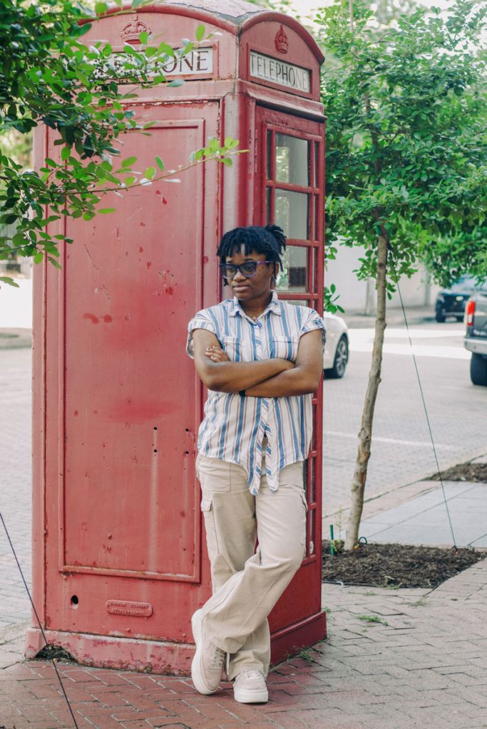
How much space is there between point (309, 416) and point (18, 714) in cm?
169

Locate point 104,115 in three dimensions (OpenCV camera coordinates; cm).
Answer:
(-44, -79, 318)

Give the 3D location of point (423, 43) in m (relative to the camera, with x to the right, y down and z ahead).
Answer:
(1.14, -2.02, 6.30)

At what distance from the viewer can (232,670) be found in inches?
169

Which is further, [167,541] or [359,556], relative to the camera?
[359,556]

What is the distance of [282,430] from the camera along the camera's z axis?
13.5 feet

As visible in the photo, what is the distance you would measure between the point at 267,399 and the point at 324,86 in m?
3.22

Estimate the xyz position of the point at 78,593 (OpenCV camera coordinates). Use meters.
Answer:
(-0.79, 1.09, 4.77)

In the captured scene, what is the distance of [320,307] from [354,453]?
6.49m

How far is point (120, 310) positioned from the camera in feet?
15.2

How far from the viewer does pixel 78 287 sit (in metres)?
4.70

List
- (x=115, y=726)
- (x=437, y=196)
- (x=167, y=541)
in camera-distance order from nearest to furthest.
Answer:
(x=115, y=726), (x=167, y=541), (x=437, y=196)

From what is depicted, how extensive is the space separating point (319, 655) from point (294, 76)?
2.81m

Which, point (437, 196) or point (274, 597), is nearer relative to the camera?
point (274, 597)

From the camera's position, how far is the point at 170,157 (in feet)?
14.8

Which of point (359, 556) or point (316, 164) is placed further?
point (359, 556)

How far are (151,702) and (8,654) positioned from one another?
101 cm

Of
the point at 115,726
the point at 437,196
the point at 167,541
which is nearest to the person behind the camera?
the point at 115,726

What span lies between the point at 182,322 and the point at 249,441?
29.7 inches

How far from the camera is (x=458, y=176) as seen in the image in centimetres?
625

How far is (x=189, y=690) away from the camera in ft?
14.3

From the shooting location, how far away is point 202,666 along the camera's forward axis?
425cm

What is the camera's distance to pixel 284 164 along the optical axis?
188 inches
